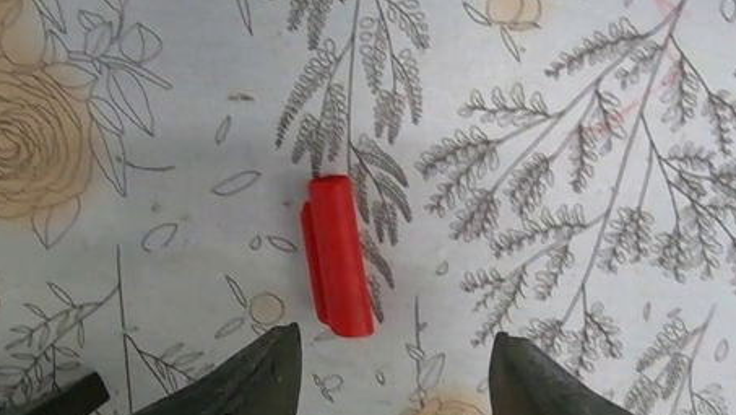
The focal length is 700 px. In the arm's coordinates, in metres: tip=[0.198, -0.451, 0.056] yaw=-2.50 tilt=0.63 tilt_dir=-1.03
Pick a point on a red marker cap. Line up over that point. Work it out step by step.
Red marker cap: pixel (327, 215)
Where the gripper would land: (379, 296)
Gap right in the image ≈ -0.013 m
Gap up in the image ≈ 0.024 m
Image right, in the arm's axes = (cos(yaw), sin(yaw)) = (cos(-2.50), sin(-2.50)) = (-0.801, -0.598)
Image up, in the arm's axes = (-sin(yaw), cos(yaw)) = (0.598, -0.801)
Move = gap right × image right + gap up × image up = -0.013 × (-0.801, -0.598) + 0.024 × (0.598, -0.801) = (0.025, -0.011) m
Target = tip + move = (0.198, -0.451) + (0.025, -0.011) = (0.223, -0.462) m
Distance to move = √(0.025² + (-0.011)²) = 0.027 m
Lined up to begin with (within 0.02 m)? 0.027 ≥ 0.02, so no
